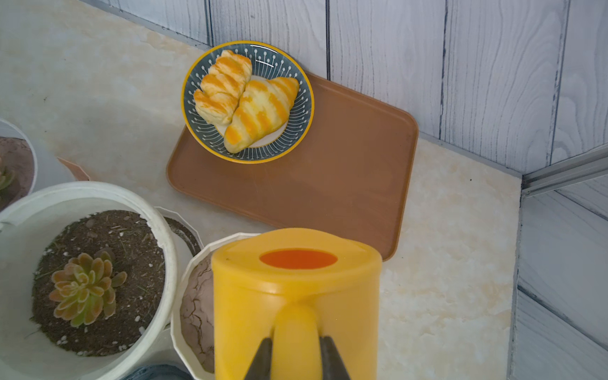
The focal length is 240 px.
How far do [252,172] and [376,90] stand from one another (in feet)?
0.80

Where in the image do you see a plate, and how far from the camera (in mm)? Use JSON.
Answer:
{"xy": [293, 70], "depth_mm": 401}

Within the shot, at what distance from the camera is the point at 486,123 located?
40.6 centimetres

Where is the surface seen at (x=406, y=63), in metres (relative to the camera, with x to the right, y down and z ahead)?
(0.152, -0.173, 0.370)

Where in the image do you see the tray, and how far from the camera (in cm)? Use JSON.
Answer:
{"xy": [347, 187], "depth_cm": 40.4}

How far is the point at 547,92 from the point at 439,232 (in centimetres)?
23.0

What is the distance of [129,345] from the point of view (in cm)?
21.3

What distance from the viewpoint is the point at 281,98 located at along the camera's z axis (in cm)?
36.4

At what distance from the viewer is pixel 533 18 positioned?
294 mm

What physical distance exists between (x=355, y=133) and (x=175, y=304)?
360 mm

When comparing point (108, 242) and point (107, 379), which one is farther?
point (108, 242)

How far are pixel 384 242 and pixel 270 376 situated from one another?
0.36 meters

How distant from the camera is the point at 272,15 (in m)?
0.36

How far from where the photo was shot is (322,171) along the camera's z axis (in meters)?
0.40

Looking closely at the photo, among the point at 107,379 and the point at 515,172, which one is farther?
the point at 515,172

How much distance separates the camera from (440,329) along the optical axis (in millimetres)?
371

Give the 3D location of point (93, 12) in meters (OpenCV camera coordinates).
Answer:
(-0.371, -0.290, 0.426)

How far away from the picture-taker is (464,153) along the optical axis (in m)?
0.46
